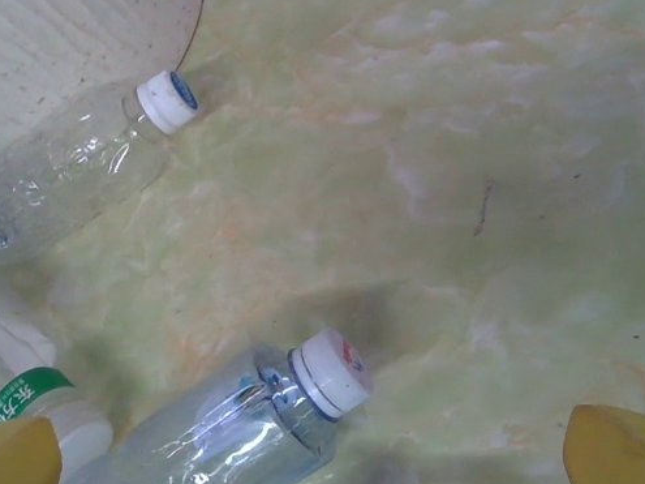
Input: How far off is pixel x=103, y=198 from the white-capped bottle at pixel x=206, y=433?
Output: 17.4 centimeters.
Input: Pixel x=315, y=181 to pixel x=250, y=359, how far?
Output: 10.6 centimeters.
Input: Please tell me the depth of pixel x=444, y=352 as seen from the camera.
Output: 21.6 centimeters.
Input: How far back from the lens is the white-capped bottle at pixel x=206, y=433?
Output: 19.1 centimeters.
